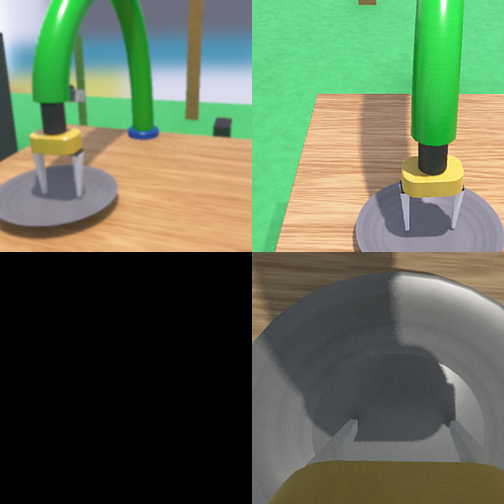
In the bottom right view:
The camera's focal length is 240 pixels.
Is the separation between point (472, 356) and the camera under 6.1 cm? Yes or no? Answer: no
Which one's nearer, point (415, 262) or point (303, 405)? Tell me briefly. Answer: Should be point (415, 262).
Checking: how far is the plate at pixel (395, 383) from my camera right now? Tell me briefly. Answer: Around 16.4 cm.
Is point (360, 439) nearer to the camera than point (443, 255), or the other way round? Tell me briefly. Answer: Point (443, 255).
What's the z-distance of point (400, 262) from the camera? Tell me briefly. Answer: About 14.9 cm from the camera.
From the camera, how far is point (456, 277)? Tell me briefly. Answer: Around 14.7 cm.
